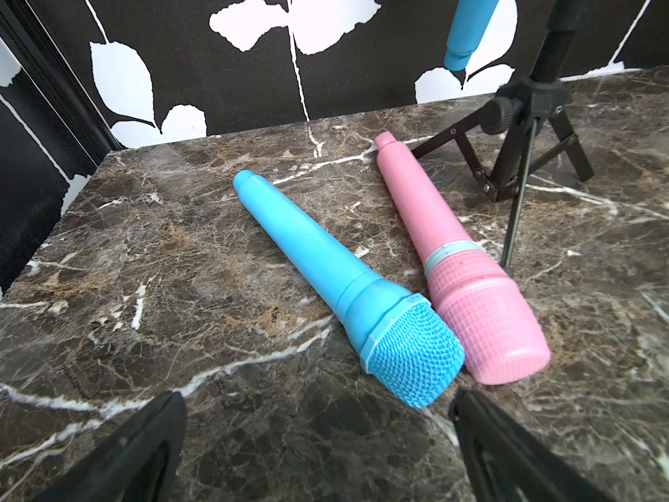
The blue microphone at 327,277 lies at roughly 17.6 cm from the camera.
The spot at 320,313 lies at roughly 19.8 cm from the camera.
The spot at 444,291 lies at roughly 16.5 cm from the camera.
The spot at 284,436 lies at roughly 15.3 cm from the camera.
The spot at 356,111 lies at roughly 41.0 cm from the camera.
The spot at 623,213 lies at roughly 23.7 cm from the camera.
